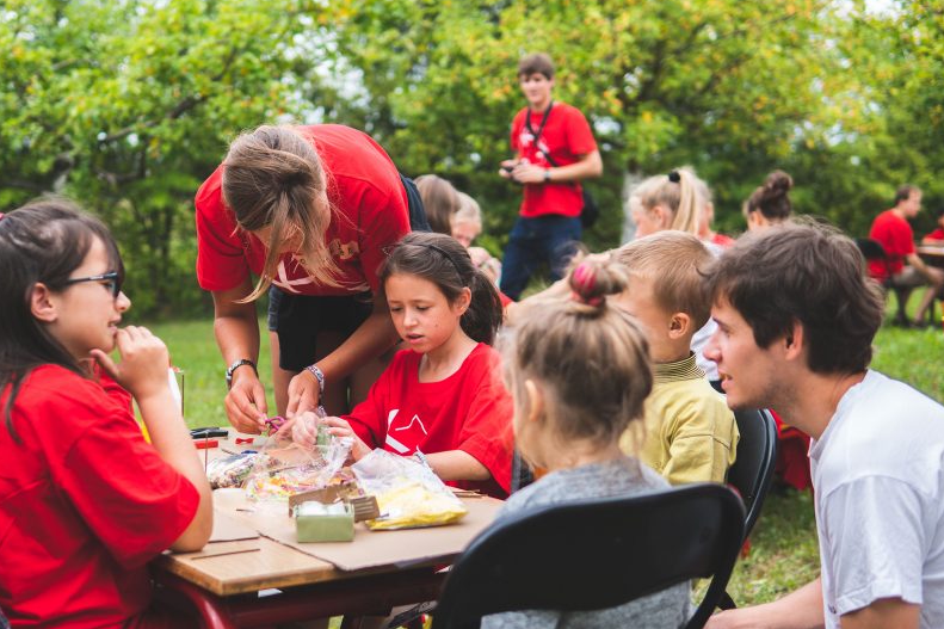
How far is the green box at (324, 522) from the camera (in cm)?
211.9
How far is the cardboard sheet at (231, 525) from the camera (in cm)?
223.8
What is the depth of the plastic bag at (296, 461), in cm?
262.9
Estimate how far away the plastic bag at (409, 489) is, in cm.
230.5
